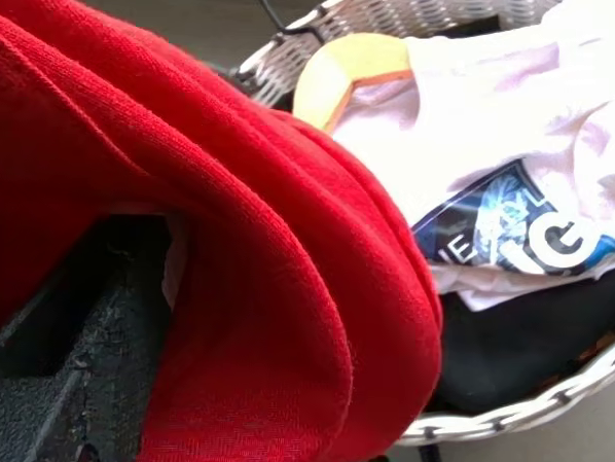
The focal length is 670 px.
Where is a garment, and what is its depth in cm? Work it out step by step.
Position in the image: (525, 149)
Edges: (513, 30), (592, 277)
Size in pixels = sqrt((592 - 513)^2 + (277 - 30)^2) = 259 px
Real size ≈ 18.5 cm
Depth = focal length * real size / size in pixels = 670 * 18.5 / 259 = 47.9 cm
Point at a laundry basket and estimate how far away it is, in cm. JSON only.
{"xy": [428, 0], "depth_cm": 54.7}
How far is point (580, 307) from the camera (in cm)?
44.9
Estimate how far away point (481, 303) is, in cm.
46.1
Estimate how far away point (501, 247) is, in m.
0.446
